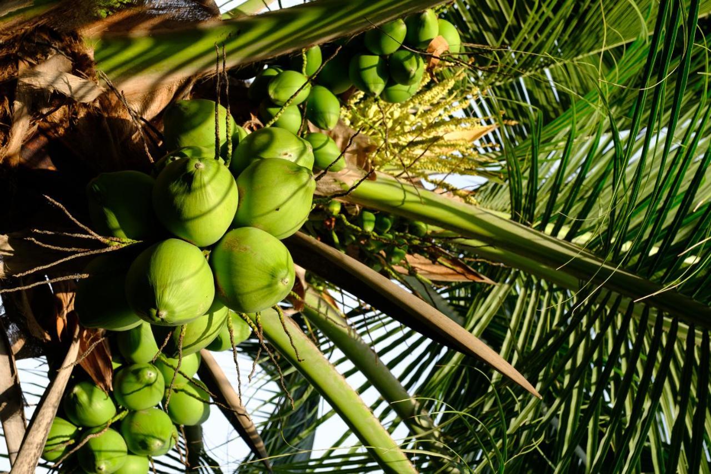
[request] What's the distance from my viewpoint to the coconut stalk at (395,302)? Roughly is fine.
[reply] 8 ft.
[request] The green coconut at (195,199) — depth? Roughly is fine.
[reply] 7 ft.
[request] What's the overall length of the cluster of green coconuts at (348,70)? Roughly is fine.
[reply] 2 ft.
[request] How long would a straight line from the cluster of green coconuts at (348,70) to the coconut stalk at (395,302) be? Roughly is fine.
[reply] 3 ft.
[request] In this picture, how far from the camera is the cluster of green coconuts at (348,70)? Roughly is fine.
[reply] 10 ft.
[request] Determine whether the green coconut at (195,199) is wider than 0.44 ft. Answer yes or no.
[reply] Yes.
